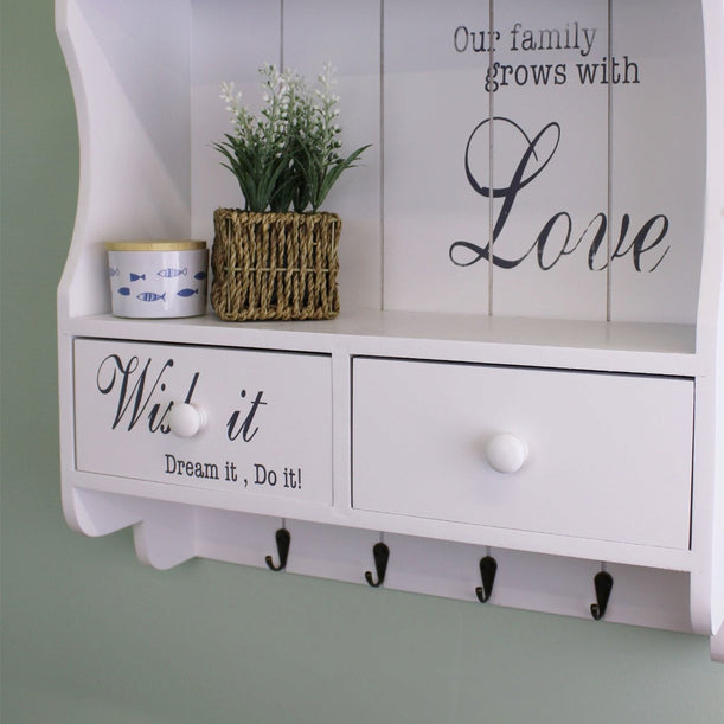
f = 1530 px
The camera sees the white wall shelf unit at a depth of 4.6 feet.
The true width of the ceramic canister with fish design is 0.3 feet.
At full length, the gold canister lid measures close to 0.3 feet.
